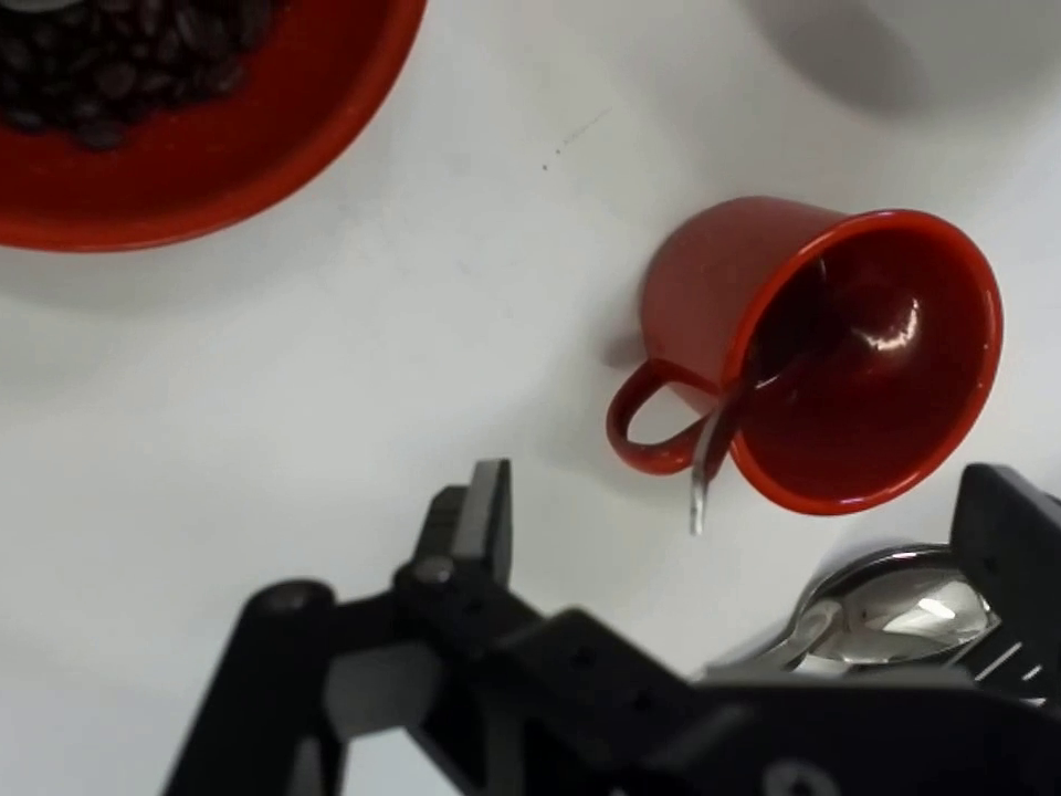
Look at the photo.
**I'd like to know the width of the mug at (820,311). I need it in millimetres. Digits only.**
113

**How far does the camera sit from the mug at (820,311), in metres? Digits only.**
0.284

